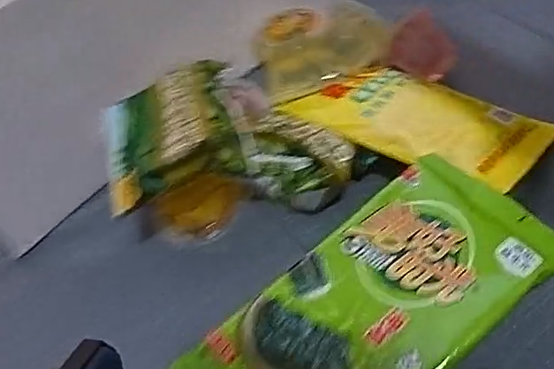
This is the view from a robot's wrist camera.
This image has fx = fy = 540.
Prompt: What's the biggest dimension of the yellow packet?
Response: 11.3 cm.

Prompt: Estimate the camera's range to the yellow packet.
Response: 26.0 cm or so.

